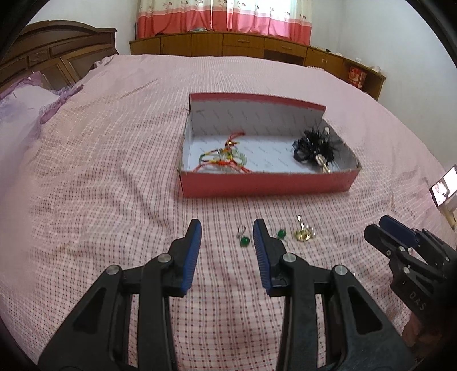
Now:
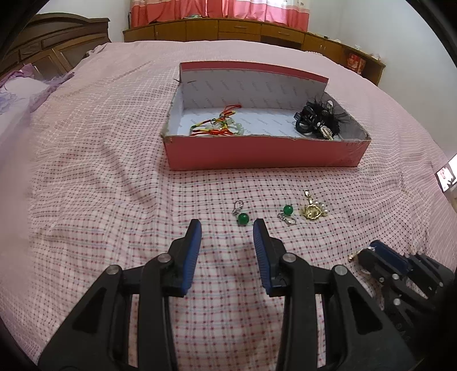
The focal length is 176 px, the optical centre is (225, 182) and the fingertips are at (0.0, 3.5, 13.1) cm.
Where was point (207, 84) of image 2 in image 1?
[214, 113]
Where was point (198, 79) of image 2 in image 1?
[205, 109]
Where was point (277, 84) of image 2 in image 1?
[278, 113]
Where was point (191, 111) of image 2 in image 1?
[199, 138]
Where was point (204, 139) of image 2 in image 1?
[213, 174]
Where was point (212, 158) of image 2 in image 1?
[220, 189]
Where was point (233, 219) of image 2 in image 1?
[237, 241]
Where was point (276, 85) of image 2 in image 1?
[277, 114]
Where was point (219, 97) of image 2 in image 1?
[224, 125]
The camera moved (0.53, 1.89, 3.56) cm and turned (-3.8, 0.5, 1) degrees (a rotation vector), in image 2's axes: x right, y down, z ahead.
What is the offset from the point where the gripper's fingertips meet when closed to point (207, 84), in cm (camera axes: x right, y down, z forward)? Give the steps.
Match in image 1: (214, 113)
Lens distortion: too large to triangulate
Depth by eye ≈ 26.3 cm
Right of the camera ≈ -3.0 cm
Down from the camera ≈ -16.5 cm
From the fingertips = (right, down, depth) − fingertips = (-3.0, -16.5, 26.3) − (0.0, 3.5, 13.1) = (-3.0, -20.0, 13.2) cm
Between the fingers? no
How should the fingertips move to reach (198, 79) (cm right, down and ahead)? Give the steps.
Match in image 1: (205, 109)
Lens distortion: too large to triangulate
Depth by eye ≈ 25.3 cm
Right of the camera ≈ -4.5 cm
Down from the camera ≈ -17.1 cm
From the fingertips = (right, down, depth) − fingertips = (-4.5, -17.1, 25.3) − (0.0, 3.5, 13.1) = (-4.5, -20.6, 12.2) cm
Between the fingers? no
